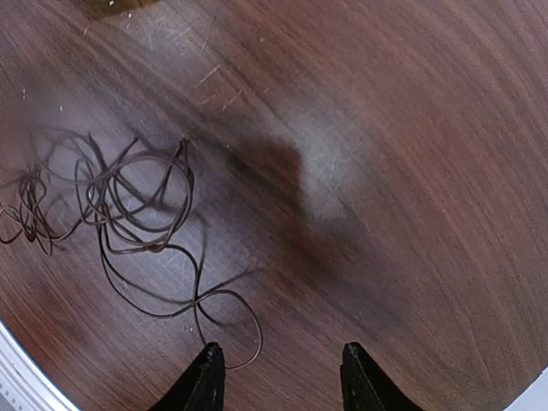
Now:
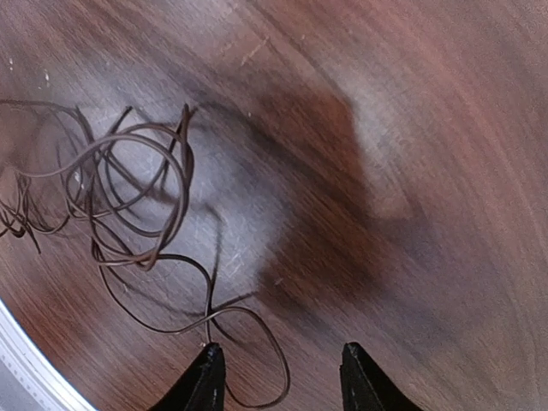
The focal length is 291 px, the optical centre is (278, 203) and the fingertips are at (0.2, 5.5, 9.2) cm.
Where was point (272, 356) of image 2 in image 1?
[247, 335]
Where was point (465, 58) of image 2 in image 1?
[382, 100]
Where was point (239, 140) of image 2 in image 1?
[220, 164]
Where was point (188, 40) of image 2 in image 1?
[183, 90]
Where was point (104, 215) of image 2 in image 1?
[116, 218]
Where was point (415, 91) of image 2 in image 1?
[345, 126]
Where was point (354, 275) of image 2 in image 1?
[305, 261]
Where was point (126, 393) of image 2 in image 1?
[116, 389]
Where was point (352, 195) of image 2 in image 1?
[301, 202]
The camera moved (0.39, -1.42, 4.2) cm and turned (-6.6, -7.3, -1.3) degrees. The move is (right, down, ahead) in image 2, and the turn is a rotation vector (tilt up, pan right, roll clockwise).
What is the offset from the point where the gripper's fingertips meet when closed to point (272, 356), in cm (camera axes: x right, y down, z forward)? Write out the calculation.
Match in image 1: (247, 335)
Lens distortion: significant, but it mostly cancels in the depth
Corrected for the turn = (247, 335) rotated by (6.6, 7.3, 1.3) degrees = (282, 295)
Shift in y = 295 - 356 = -61 px
Pixels from centre = 295 - 203 = 92 px
Depth = (focal length * move down - pixels from centre * move ahead) / shift = (291 * (-1.42) - 92 * 4.2) / (-61) = (-413.22 - 386.4) / (-61) = -799.62 / (-61) = 13.1 cm
Right of the camera ≈ -0.3 cm
Down from the camera ≈ 7.6 cm
From the fingertips = (right, down, depth) - fingertips = (-0.3, 7.6, 13.1) - (0.2, 5.5, 9.2) = (-0.5, 2.1, 3.9) cm
Between the fingers? no
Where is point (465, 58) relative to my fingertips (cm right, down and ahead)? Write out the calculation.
Match in image 1: (382, 100)
Lens distortion: too large to triangulate
Estimated depth ≈ 8.3 cm
Right of the camera ≈ 6.9 cm
Down from the camera ≈ -5.4 cm
From the fingertips = (right, down, depth) - fingertips = (6.9, -5.4, 8.3) - (0.2, 5.5, 9.2) = (6.7, -10.9, -0.9) cm
Between the fingers? no
